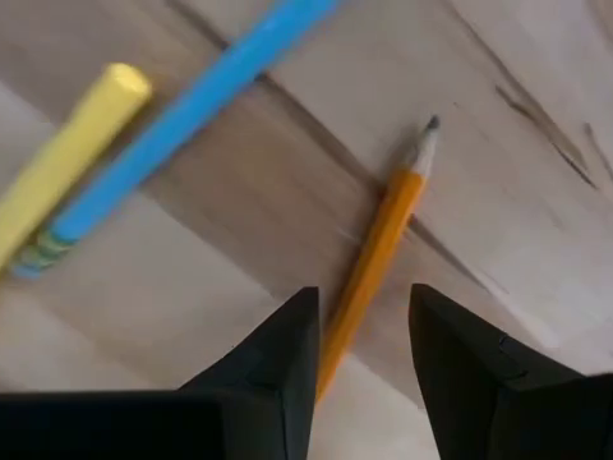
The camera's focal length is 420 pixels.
| camera-to-pixel <321, 159> distance | 10.1 cm |
| pixel <470, 325> z distance from camera | 7.6 cm |
| pixel <575, 155> depth value | 9.7 cm |
| depth at pixel <535, 337> | 12.2 cm |
| more distant: pixel <204, 56> or pixel <153, 381> | pixel <153, 381> |
